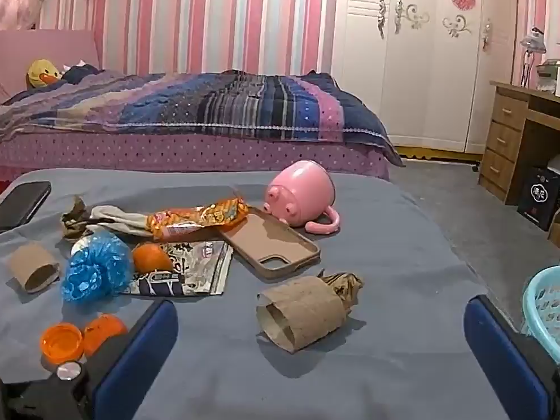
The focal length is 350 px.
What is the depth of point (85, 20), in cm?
247.3
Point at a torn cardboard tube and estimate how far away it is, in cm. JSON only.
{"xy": [300, 310], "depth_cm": 25.6}
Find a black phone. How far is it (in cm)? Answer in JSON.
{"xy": [21, 204], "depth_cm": 39.0}
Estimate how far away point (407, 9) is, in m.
2.320
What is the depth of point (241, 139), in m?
1.183
